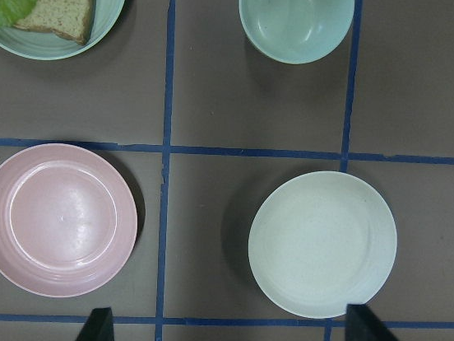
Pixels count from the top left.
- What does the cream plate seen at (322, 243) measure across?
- 7.9 inches
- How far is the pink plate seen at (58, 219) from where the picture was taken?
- 20.1 inches
